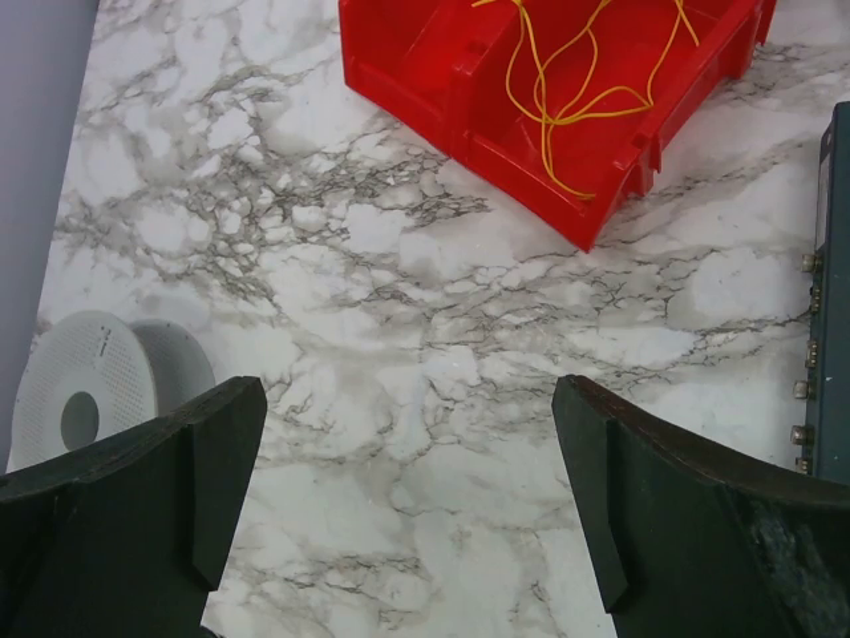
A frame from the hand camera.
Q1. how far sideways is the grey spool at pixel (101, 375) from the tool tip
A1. 27.6 cm left

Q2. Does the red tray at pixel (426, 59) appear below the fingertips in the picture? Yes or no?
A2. no

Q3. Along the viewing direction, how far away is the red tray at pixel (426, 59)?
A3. 41.7 cm

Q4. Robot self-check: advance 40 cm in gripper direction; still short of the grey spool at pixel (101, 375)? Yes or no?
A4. no

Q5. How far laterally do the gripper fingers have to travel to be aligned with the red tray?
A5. 0.8 cm right

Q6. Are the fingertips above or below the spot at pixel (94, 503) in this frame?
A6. above

